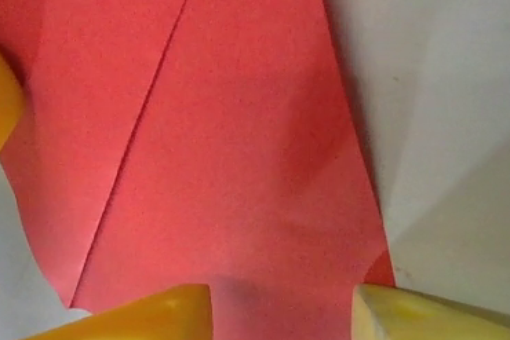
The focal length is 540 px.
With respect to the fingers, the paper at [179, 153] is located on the left.
